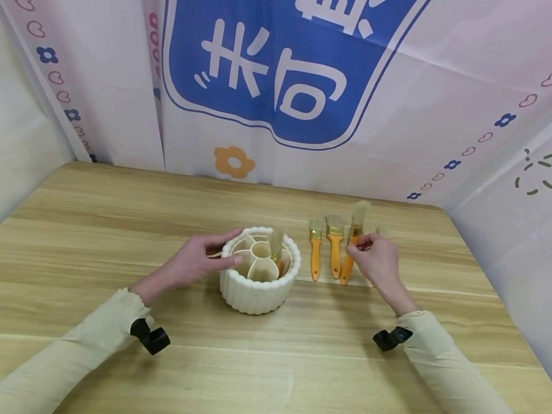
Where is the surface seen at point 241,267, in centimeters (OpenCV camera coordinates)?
(-5.3, 10.3, 42.1)

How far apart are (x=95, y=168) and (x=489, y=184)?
966mm

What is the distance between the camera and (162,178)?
681 millimetres

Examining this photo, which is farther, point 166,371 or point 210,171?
point 210,171

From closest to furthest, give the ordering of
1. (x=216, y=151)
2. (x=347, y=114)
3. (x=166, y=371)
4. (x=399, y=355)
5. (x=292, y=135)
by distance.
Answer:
(x=166, y=371), (x=399, y=355), (x=347, y=114), (x=292, y=135), (x=216, y=151)

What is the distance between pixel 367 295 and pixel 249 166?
1.353 feet

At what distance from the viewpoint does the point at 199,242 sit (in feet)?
1.32

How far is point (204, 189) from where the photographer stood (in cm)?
66.7

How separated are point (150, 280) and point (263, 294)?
0.503 feet

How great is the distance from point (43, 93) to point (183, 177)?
31.9 centimetres

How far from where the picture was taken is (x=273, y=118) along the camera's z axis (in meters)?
0.56

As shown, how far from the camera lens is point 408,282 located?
57.9 cm

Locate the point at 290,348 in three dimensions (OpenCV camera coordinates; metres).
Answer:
(0.022, 0.249, 0.436)

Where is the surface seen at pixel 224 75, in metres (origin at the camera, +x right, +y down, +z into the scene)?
(-0.099, -0.278, 0.526)

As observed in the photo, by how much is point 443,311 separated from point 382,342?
7.95 inches

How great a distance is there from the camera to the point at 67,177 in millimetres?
633

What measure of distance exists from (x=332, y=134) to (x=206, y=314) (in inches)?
17.58

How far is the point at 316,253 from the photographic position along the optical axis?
586 mm

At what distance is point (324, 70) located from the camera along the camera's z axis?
0.47 metres

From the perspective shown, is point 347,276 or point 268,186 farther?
point 268,186

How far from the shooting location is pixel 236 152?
65.0 centimetres

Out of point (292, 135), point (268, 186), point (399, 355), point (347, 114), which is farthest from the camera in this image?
point (268, 186)

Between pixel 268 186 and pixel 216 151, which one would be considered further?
pixel 268 186
